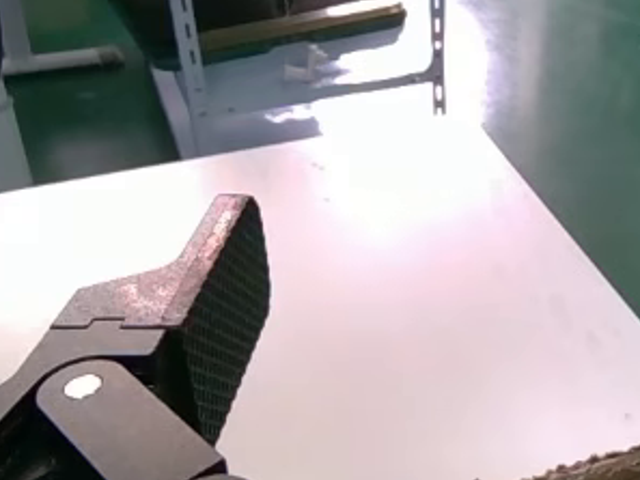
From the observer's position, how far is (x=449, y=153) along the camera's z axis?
1063mm

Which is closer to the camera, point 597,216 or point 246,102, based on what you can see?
point 246,102

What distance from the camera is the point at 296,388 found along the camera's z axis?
31.97 inches

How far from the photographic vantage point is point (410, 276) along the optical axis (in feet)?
2.977

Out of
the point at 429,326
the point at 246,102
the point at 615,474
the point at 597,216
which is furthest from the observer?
the point at 597,216

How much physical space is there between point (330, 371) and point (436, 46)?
1.068m

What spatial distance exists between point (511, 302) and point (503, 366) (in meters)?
0.081

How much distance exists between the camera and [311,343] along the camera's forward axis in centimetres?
85.3

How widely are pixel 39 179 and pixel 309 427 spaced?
1.425 m

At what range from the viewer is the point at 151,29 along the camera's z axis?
5.848ft

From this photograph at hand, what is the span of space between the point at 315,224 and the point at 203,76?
823mm

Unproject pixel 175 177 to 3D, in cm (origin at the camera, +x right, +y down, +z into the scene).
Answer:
(-15.0, -7.0, 107.1)

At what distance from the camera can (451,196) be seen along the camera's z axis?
1.001 metres

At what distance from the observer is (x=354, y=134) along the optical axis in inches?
43.93

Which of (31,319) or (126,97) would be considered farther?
(126,97)

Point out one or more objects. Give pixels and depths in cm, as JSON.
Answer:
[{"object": "white table", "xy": [302, 283], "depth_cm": 91.7}]

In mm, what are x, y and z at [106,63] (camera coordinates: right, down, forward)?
(-504, -435, 2408)

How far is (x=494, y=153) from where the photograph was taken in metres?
1.055
